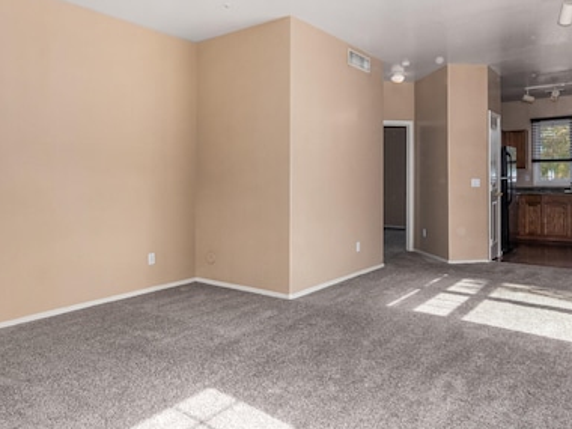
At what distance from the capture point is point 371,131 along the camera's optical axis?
5.73 meters

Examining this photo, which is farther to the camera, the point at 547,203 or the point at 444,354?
the point at 547,203

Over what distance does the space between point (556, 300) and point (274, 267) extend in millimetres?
2687

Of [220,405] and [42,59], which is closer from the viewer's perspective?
[220,405]

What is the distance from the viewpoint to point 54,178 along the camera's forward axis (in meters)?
3.99

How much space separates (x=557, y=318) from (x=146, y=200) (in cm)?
396

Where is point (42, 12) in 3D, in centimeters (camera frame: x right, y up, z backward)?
(-209, 174, -380)

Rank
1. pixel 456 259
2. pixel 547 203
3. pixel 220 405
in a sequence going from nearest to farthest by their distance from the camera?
pixel 220 405 → pixel 456 259 → pixel 547 203

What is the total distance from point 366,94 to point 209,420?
14.6 ft

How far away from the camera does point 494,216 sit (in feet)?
21.8

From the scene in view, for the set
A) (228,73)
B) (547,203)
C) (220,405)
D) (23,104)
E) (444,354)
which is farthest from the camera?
(547,203)

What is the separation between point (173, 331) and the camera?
3.53m

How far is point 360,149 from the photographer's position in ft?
18.2

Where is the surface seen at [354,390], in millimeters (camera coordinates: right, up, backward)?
(374, -954, -2529)

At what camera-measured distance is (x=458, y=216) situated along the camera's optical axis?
6.21m

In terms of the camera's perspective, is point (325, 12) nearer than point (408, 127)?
Yes

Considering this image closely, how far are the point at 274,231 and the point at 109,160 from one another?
1.76m

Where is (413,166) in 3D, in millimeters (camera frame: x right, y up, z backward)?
(2016, 776, -7144)

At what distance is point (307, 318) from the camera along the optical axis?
386cm

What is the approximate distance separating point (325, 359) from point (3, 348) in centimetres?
223

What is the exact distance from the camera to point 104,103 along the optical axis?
4.32 meters

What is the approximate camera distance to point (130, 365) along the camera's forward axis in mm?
2903

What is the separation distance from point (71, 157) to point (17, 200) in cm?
60
